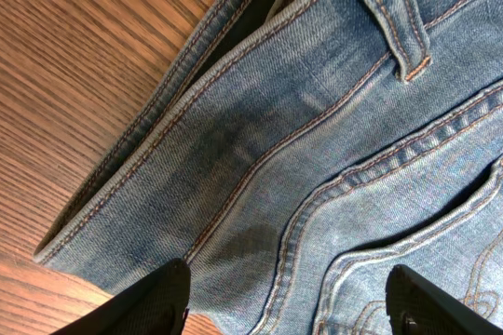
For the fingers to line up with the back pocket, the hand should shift 0.100 m to the right.
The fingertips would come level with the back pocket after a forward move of 0.047 m.
